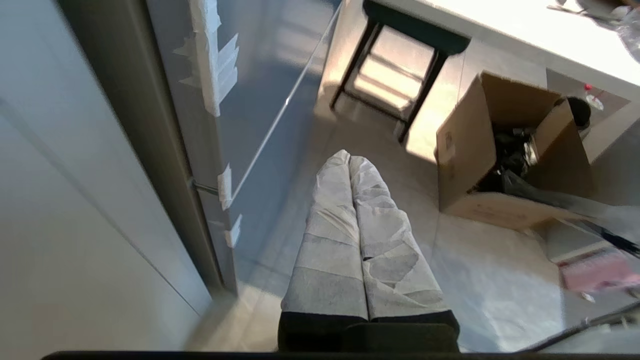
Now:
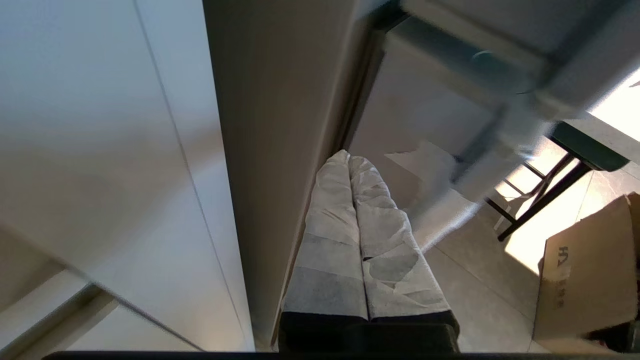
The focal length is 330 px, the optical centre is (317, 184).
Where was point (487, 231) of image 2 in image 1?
[388, 137]
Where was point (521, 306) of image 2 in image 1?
[426, 189]
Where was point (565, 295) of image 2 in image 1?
[454, 169]
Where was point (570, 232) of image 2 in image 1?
[449, 119]
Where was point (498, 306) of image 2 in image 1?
[408, 194]
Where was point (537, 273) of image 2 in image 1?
[434, 161]
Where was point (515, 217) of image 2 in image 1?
[406, 119]
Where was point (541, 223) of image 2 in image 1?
[430, 120]
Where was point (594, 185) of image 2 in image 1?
[464, 79]
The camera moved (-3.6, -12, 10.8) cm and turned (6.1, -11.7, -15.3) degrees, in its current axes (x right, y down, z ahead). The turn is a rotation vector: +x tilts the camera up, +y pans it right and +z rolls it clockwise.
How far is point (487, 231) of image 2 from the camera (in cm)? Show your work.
Same point in image 1: (388, 137)
Lens distortion: small
Without the rotation = (388, 137) rotated by (-6.1, 11.7, 15.3) degrees = (467, 201)
Parallax in y = 201 - 231 = -30 px
Pixels from centre = 201 - 184 = 17 px
Depth = (focal length * move down - pixels from centre * move ahead) / parallax = (330 * (-12) - 17 * 10.8) / (-30) = (-3960 - 183.6) / (-30) = -4143.6 / (-30) = 138.1 cm
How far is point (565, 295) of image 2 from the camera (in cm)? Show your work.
Same point in image 1: (454, 169)
Lens distortion: small
Without the rotation = (454, 169) rotated by (-6.1, 11.7, 15.3) degrees = (536, 255)
Parallax in y = 255 - 295 = -40 px
Pixels from centre = 255 - 184 = 71 px
Depth = (focal length * move down - pixels from centre * move ahead) / parallax = (330 * (-12) - 71 * 10.8) / (-40) = (-3960 - 766.8) / (-40) = -4726.8 / (-40) = 118.2 cm
